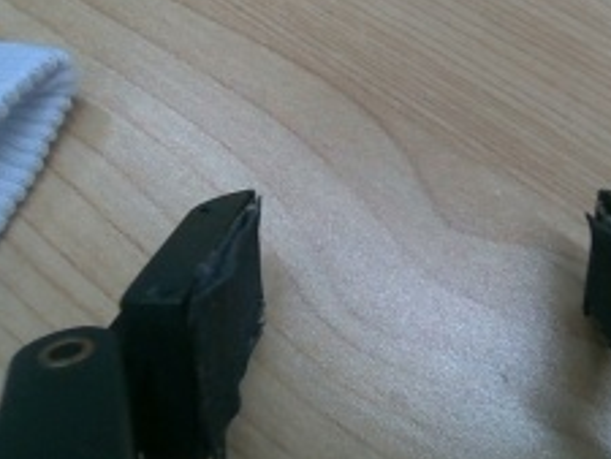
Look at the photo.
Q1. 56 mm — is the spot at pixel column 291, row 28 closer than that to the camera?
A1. No

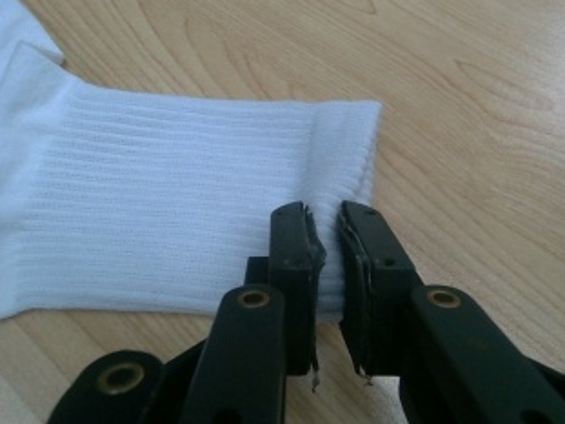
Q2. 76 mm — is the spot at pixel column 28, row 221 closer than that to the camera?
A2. No

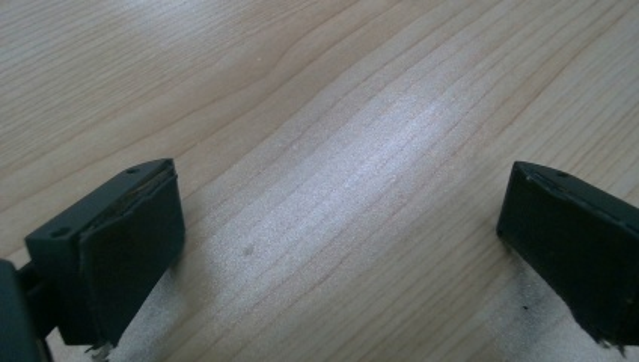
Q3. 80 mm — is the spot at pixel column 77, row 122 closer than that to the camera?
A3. No

